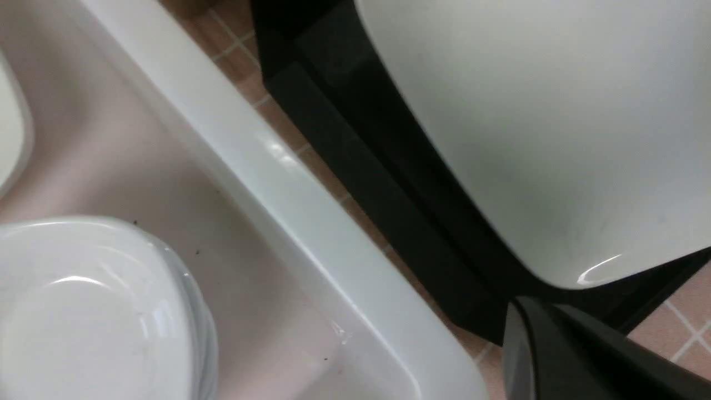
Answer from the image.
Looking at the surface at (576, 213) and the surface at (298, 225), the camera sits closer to the surface at (298, 225).
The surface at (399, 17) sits 31cm from the camera.
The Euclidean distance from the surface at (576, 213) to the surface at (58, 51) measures 33cm.
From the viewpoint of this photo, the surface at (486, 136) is 31cm away.
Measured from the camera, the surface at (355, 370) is 29cm away.
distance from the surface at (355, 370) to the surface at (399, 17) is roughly 21cm
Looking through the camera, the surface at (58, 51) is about 30cm away.
